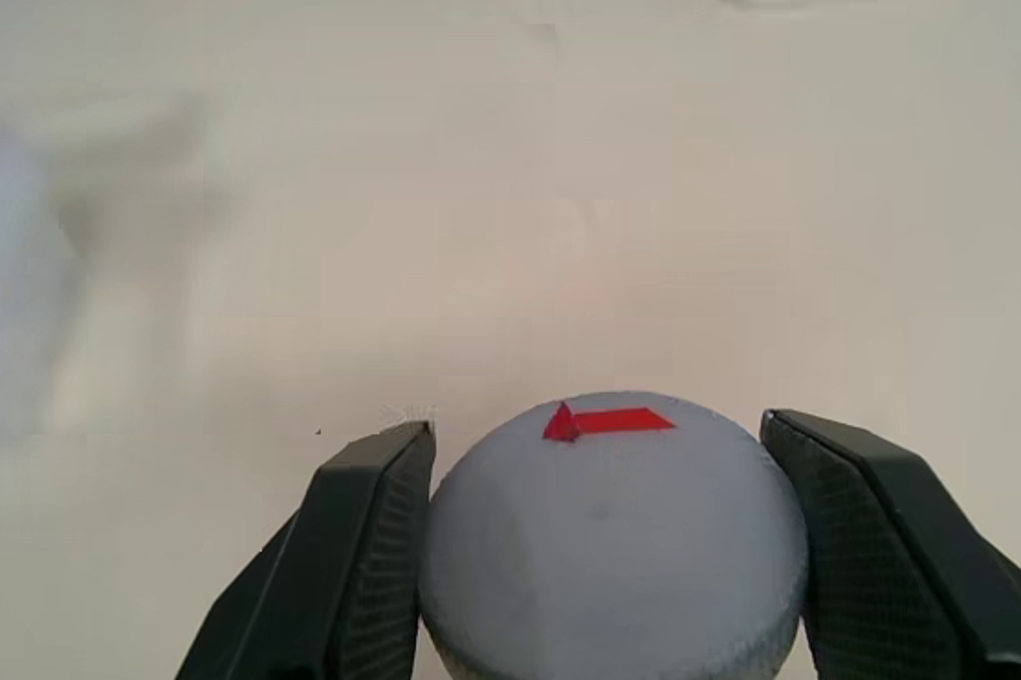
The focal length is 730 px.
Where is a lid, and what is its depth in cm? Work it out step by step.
Location: (611, 563)
Edge pixels: (422, 571), (807, 571)
Span in the image = 807 - 422 = 385 px
Real span ≈ 4.4 cm
Distance = focal length · real span / span in the image = 730 · 4.4 / 385 = 8.3 cm
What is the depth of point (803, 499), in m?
0.087
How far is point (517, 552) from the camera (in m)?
0.080
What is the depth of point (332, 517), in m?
0.069
